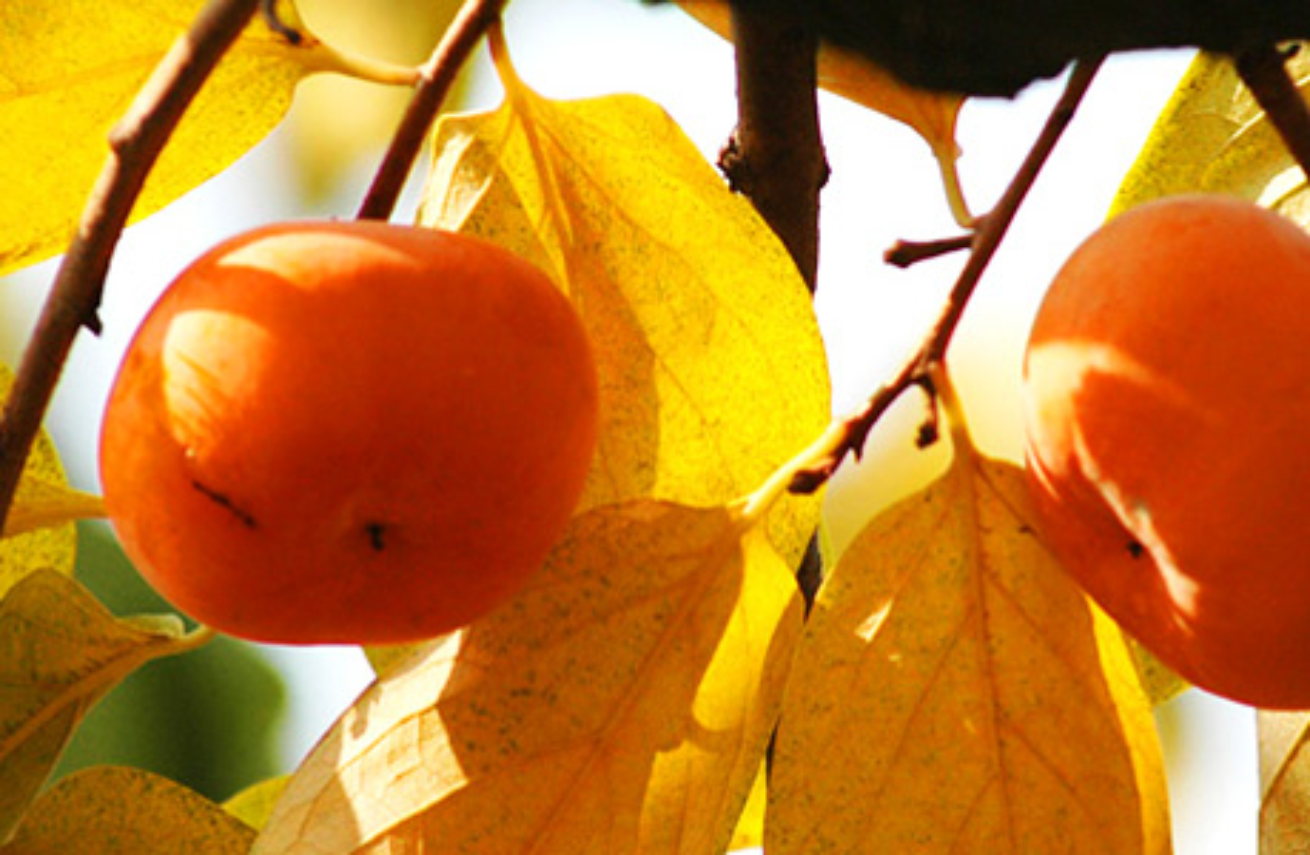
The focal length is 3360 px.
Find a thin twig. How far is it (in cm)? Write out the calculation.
Location: (958, 294)
Edge pixels: (815, 488), (1094, 61)
Span in pixels = √((1094 - 815)² + (488 - 61)²) = 510 px
True span ≈ 7.2 cm
Distance from the camera = focal length × true span / span in pixels = 3360 × 7.2 / 510 = 47.4 cm
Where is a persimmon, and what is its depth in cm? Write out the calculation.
Location: (346, 434)
Edge pixels: (106, 485), (590, 377)
Span in pixels = √((590 - 106)² + (485 - 377)²) = 496 px
True span ≈ 6.4 cm
Distance from the camera = focal length × true span / span in pixels = 3360 × 6.4 / 496 = 43.4 cm
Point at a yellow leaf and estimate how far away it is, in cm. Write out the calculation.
Location: (647, 289)
Edge pixels: (499, 55), (813, 528)
Span in pixels = √((813 - 499)² + (528 - 55)²) = 568 px
True span ≈ 8.7 cm
Distance from the camera = focal length × true span / span in pixels = 3360 × 8.7 / 568 = 51.5 cm
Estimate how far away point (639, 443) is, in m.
0.508
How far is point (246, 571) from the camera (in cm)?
43.3
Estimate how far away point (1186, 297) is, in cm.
42.9
